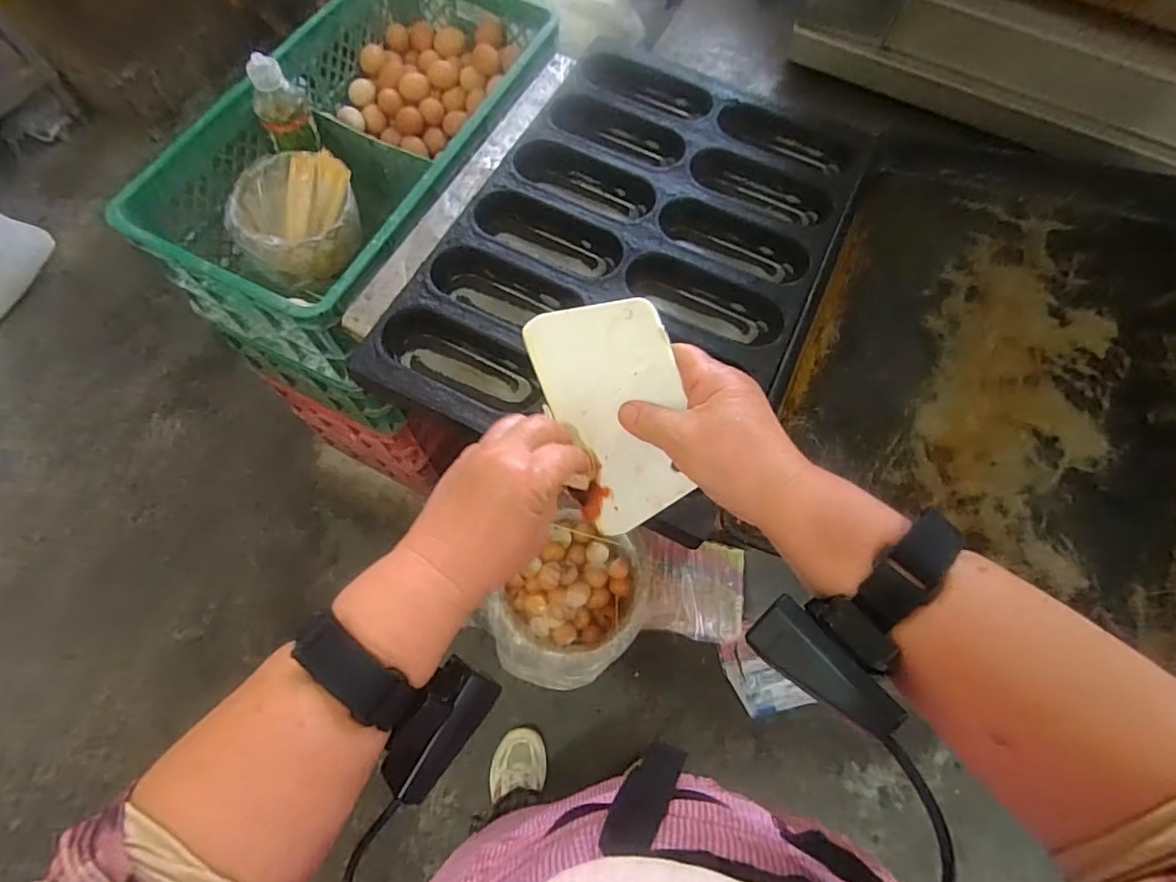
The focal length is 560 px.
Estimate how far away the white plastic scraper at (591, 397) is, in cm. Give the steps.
Opposite edges: (579, 307), (650, 519)
Actual size ≈ 14.2 cm
Apparent size = sqrt((650 - 579)^2 + (519 - 307)^2) = 224 px
Distance = focal length * actual size / apparent size = 560 * 14.2 / 224 = 35.5 cm
